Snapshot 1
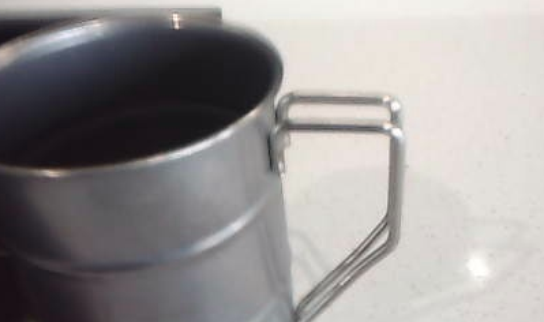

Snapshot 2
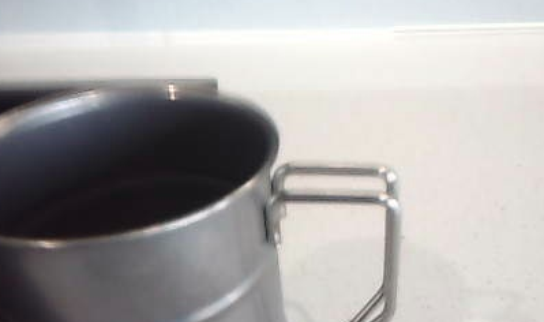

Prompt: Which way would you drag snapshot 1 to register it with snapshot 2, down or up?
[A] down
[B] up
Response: A

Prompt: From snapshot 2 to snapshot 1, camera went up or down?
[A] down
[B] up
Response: A

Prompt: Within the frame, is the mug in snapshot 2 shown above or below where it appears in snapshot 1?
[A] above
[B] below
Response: B

